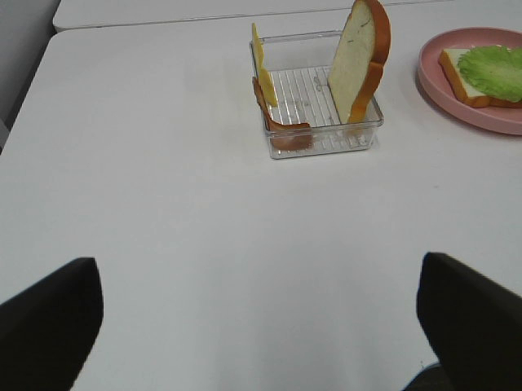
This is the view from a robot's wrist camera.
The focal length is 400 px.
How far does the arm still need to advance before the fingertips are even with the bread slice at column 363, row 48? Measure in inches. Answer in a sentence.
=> In the gripper's forward direction, the gap from the tips to the bread slice at column 363, row 48 measures 14.3 in.
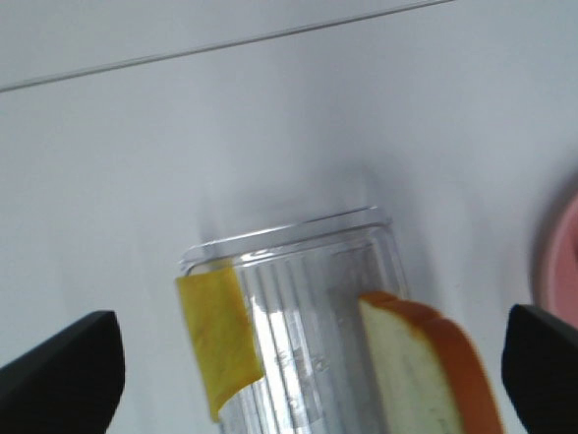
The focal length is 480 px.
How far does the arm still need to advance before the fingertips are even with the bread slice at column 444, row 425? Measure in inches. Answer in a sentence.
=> In the gripper's forward direction, the gap from the tips to the bread slice at column 444, row 425 measures 2.6 in.
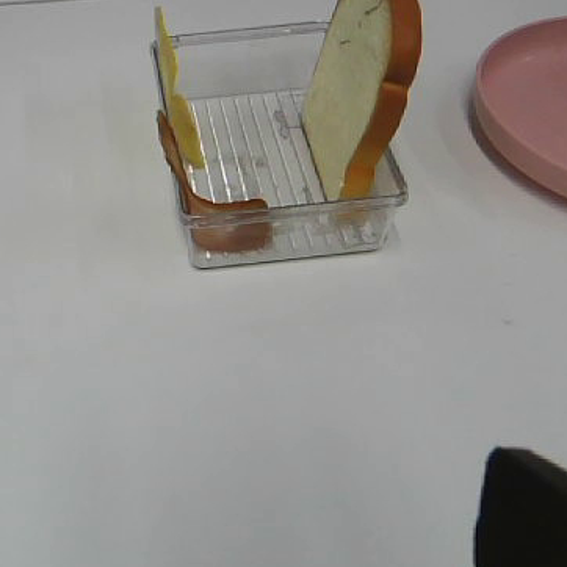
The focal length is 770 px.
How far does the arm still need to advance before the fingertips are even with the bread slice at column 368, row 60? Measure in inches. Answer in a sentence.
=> In the gripper's forward direction, the gap from the tips to the bread slice at column 368, row 60 measures 14.3 in.
